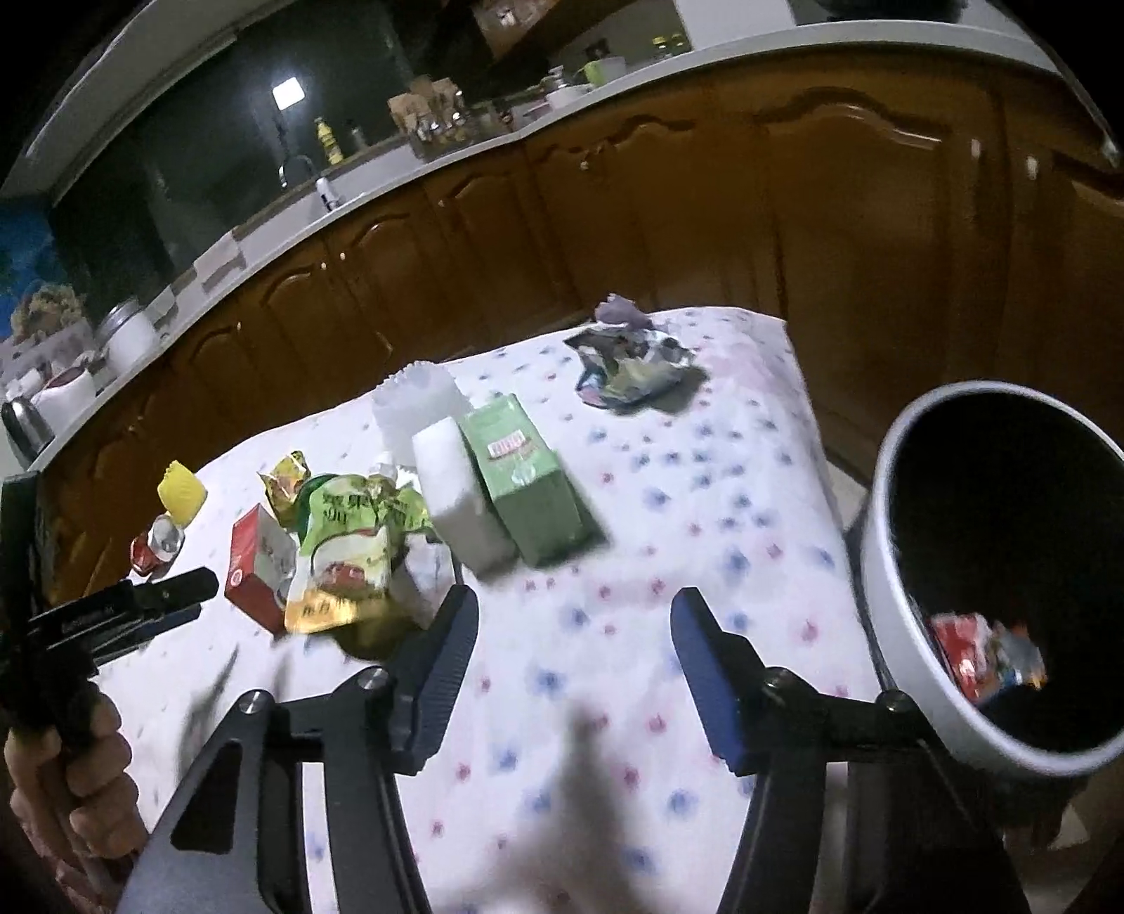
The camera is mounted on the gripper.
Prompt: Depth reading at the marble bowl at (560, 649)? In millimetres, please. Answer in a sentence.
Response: I don't see any marble bowl in this image.

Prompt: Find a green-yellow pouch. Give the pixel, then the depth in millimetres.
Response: (345, 556), 189 millimeters

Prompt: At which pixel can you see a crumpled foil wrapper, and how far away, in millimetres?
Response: (633, 366), 245 millimeters

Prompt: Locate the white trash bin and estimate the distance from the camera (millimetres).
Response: (907, 535), 131 millimeters

